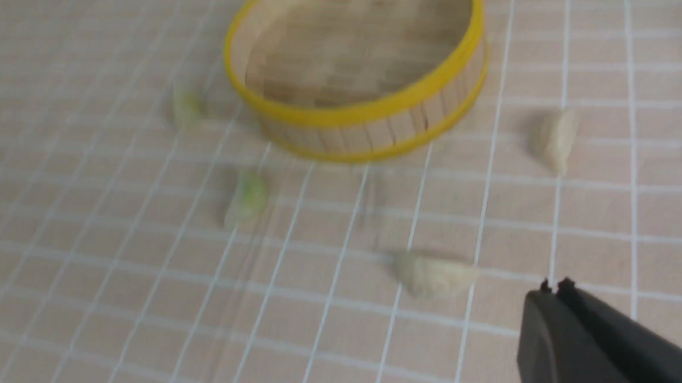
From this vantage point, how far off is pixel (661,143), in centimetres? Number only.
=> 37.5
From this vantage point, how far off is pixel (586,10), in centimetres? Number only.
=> 46.7
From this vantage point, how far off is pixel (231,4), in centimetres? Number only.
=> 62.3
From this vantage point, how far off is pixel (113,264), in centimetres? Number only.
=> 45.1
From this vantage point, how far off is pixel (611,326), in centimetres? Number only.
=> 9.2
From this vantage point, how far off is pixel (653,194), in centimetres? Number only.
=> 35.6
